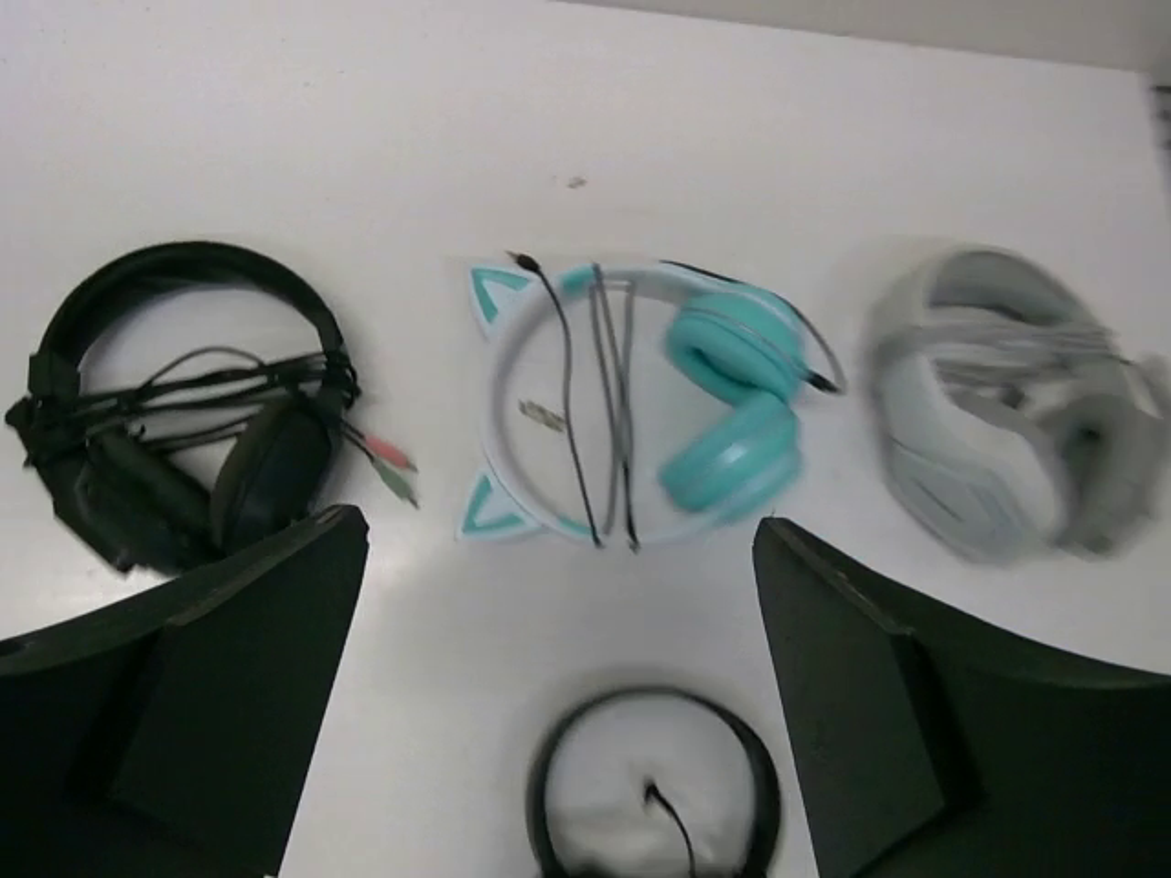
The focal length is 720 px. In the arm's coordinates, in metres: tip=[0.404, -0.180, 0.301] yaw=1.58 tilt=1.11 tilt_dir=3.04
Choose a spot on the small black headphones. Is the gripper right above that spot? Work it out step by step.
Small black headphones: pixel (765, 787)
Where the gripper would land: (467, 575)
Gap right in the image ≈ 0.179 m
Gap up in the image ≈ -0.122 m
Image right, in the arm's axes = (cos(yaw), sin(yaw)) = (cos(1.58), sin(1.58)) = (-0.009, 1.000)
Image up, in the arm's axes = (-sin(yaw), cos(yaw)) = (-1.000, -0.009)
Move = gap right · image right + gap up · image up = 0.179 · (-0.009, 1.000) + (-0.122) · (-1.000, -0.009) = (0.120, 0.180) m
Goal = tip + move = (0.404, -0.180) + (0.120, 0.180) = (0.524, 0.000) m
Length of the move = √(0.120² + 0.180²) = 0.216 m
Lined up (within 0.02 m)? 0.216 ≥ 0.02, so no
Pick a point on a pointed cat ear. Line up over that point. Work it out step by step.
Pointed cat ear: pixel (494, 284)
Where the gripper would land: (467, 575)
Gap right in the image ≈ 0.008 m
Gap up in the image ≈ 0.176 m
Image right, in the arm's axes = (cos(yaw), sin(yaw)) = (cos(1.58), sin(1.58)) = (-0.009, 1.000)
Image up, in the arm's axes = (-sin(yaw), cos(yaw)) = (-1.000, -0.009)
Move = gap right · image right + gap up · image up = 0.008 · (-0.009, 1.000) + 0.176 · (-1.000, -0.009) = (-0.176, 0.006) m
Goal = tip + move = (0.404, -0.180) + (-0.176, 0.006) = (0.228, -0.174) m
Length of the move = √((-0.176)² + 0.006²) = 0.176 m
Lined up before the move (within 0.02 m)? 0.176 ≥ 0.02, so no
